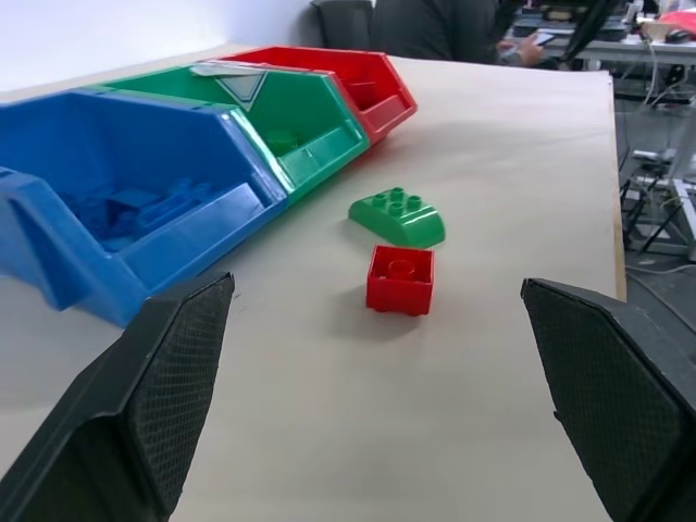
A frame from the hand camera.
Next, the distance between point (649, 350) and point (132, 214). (in inches) Answer: 11.4 inches
Which lies at the greater depth: point (424, 178) or point (356, 349)? Answer: point (424, 178)
Point (424, 178) and point (356, 349): distance (inches)? Answer: 8.1 inches
Quick sanity check: point (649, 350) more than 6.1 inches out from the camera? Answer: nope
